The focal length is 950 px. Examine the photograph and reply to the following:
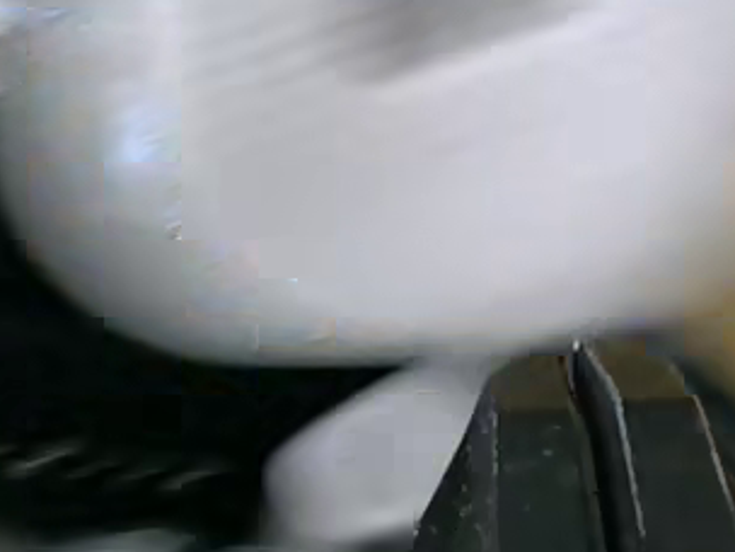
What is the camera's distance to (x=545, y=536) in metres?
0.07

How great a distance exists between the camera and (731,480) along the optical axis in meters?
0.07

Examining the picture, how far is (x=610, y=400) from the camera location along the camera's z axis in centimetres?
7.4

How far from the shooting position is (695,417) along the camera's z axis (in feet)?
0.24

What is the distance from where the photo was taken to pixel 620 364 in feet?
0.26
